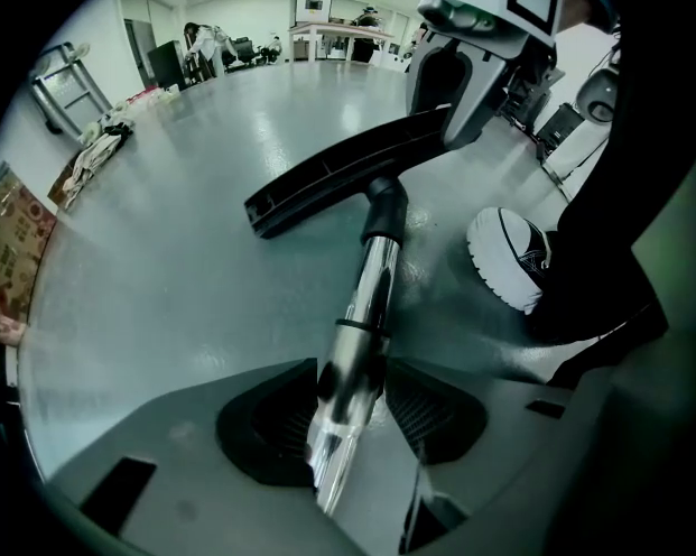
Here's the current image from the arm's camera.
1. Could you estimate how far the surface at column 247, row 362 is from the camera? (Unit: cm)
13 centimeters or so.
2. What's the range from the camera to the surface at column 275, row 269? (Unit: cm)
Roughly 15 centimeters from the viewpoint.
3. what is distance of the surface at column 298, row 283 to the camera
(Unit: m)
That's 0.15 meters.
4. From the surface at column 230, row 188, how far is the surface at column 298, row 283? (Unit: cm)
Looks like 17 centimeters.
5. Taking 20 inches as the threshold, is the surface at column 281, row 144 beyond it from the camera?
no
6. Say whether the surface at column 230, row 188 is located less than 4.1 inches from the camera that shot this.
no
